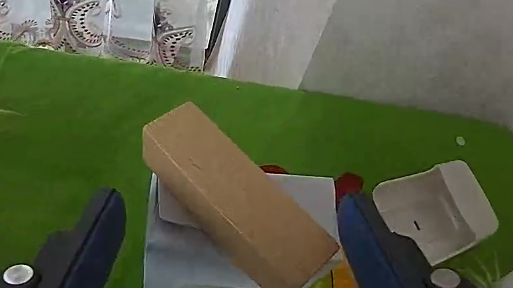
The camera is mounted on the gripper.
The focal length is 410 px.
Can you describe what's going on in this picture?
A long brown cardboard box lies at an angle on top of some pale, flat items on a bright green surface, with a small white open container off to the right. The two dark fingers of a gripper reach in from the bottom on either side. Behind the green surface there is a grey area and some sheer patterned fabric at the upper left.
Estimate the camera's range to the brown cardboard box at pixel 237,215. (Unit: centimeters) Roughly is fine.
~11 centimetres
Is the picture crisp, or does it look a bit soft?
It looks a bit soft, with fine details somewhat blurred.
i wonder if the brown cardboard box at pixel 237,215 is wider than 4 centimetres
No
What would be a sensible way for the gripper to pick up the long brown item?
Turn the gripper so its fingers close across the narrow width near the middle, and squeeze gently so the cardboard isn't crushed.
